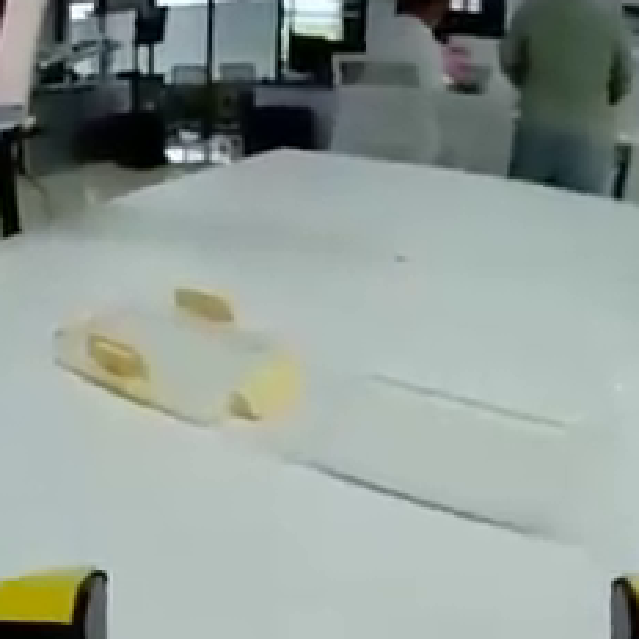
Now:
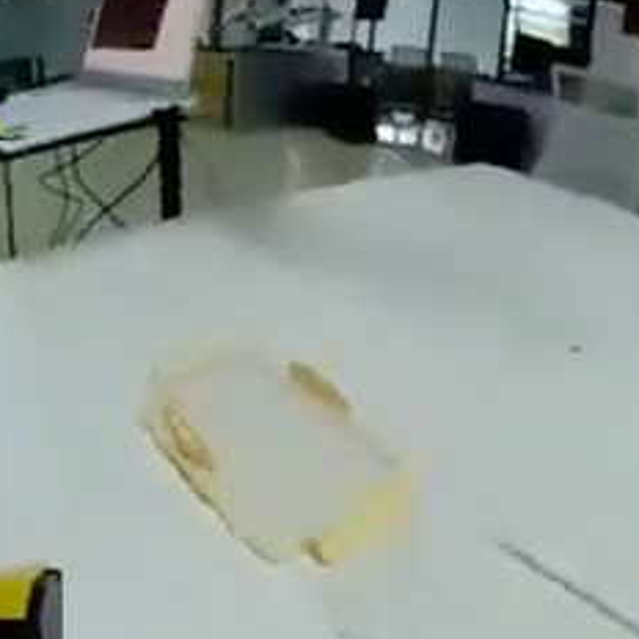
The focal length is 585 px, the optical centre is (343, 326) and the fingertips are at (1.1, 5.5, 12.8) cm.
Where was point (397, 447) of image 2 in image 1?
[276, 340]
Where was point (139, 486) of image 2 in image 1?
[74, 405]
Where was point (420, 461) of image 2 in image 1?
[301, 344]
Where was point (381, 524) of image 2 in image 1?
[287, 386]
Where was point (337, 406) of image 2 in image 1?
[223, 319]
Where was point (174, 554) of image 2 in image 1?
[127, 441]
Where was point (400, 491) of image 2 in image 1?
[292, 365]
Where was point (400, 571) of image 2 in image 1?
[315, 411]
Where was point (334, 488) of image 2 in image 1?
[240, 371]
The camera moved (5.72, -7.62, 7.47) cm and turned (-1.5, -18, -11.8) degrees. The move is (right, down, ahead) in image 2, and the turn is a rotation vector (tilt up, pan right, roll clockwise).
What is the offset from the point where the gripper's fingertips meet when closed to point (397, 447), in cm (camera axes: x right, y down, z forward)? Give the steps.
In image 1: (276, 340)
Lens distortion: small
Without the rotation = (276, 340) rotated by (1.5, 18, 11.8) degrees = (460, 330)
Shift in y = 330 - 447 = -117 px
Pixels from centre = 330 - 326 = 4 px
Depth = (focal length · move down - pixels from centre · move ahead) / shift = (585 · (-7.62) - 4 · 7.47) / (-117) = (-4457.7 - 29.88) / (-117) = -4487.58 / (-117) = 38.4 cm
Right of the camera ≈ 3.6 cm
Down from the camera ≈ 8.1 cm
Offset = (right, down, depth) - fingertips = (3.6, 8.1, 38.4) - (1.1, 5.5, 12.8) = (2.5, 2.6, 25.6) cm
Between the fingers? no
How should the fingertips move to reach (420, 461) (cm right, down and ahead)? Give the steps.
In image 1: (301, 344)
Lens distortion: small
Without the rotation = (301, 344) rotated by (1.5, 18, 11.8) degrees = (485, 339)
Shift in y = 339 - 461 = -122 px
Pixels from centre = 339 - 326 = 13 px
Depth = (focal length · move down - pixels from centre · move ahead) / shift = (585 · (-7.62) - 13 · 7.47) / (-122) = (-4457.7 - 97.11) / (-122) = -4554.81 / (-122) = 37.3 cm
Right of the camera ≈ 5.0 cm
Down from the camera ≈ 8.9 cm
Offset = (right, down, depth) - fingertips = (5.0, 8.9, 37.3) - (1.1, 5.5, 12.8) = (3.9, 3.4, 24.5) cm
Between the fingers? no
